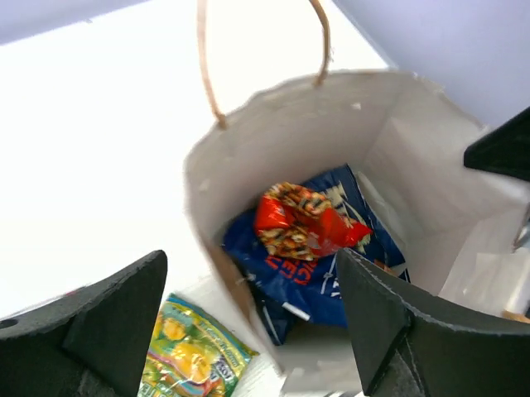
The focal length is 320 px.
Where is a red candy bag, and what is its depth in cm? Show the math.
Pixel: (299, 225)
Edge pixels: (256, 213), (360, 239)
Apparent size = √((360 - 256)² + (239 - 213)²) = 107 px
True size ≈ 11.1 cm
Distance from the camera = focal length × true size / apparent size = 320 × 11.1 / 107 = 33.2 cm
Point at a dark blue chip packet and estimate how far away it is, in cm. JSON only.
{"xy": [304, 287], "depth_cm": 29.7}
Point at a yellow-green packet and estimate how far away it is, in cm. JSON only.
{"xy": [195, 359], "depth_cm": 37.9}
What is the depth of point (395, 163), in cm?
29.9
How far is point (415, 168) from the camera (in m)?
0.277
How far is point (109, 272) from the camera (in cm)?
42.3
